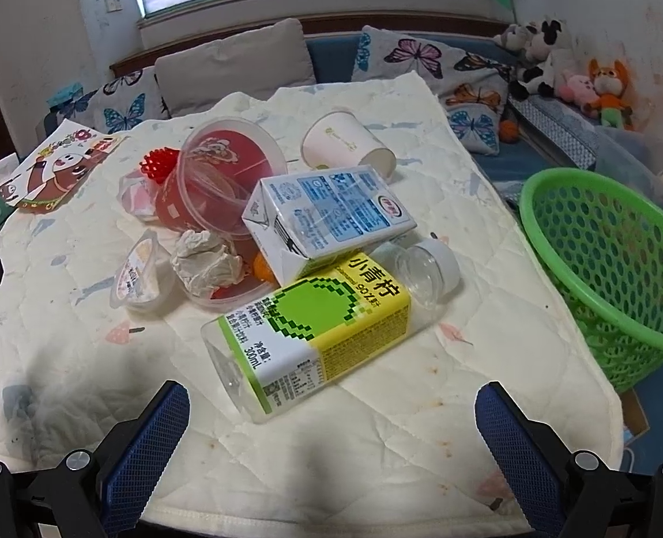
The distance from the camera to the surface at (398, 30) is 136.0cm.
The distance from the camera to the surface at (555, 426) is 16.6cm.
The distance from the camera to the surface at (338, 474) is 16.3cm.
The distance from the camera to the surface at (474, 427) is 17.5cm.
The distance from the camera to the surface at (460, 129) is 109.1cm.
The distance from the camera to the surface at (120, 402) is 19.7cm.
